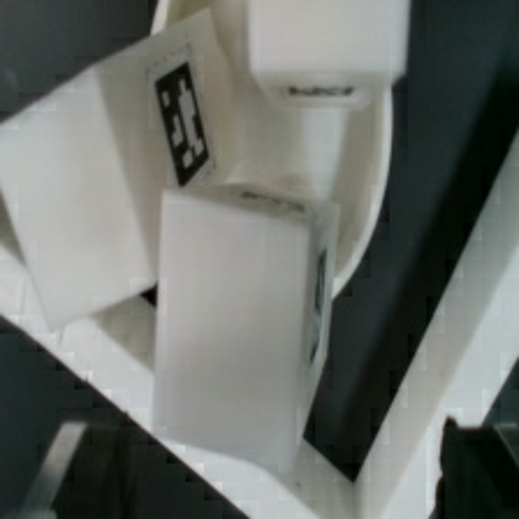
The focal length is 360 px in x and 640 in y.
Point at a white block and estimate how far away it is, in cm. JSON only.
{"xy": [84, 170], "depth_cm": 9.6}
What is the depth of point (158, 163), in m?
0.108
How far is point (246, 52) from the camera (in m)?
0.165
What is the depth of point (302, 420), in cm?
10.0
